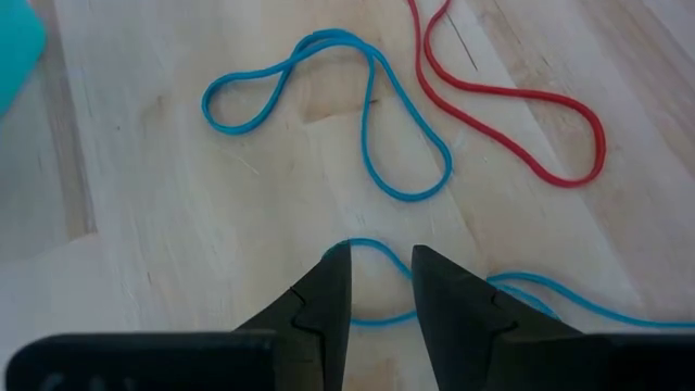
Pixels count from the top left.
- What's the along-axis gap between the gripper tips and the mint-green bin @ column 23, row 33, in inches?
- About 2.4 inches along the axis.
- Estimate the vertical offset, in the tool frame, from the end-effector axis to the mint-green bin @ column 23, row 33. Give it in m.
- Move 0.071 metres up.
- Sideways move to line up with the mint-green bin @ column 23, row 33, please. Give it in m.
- It's 0.146 metres to the left.
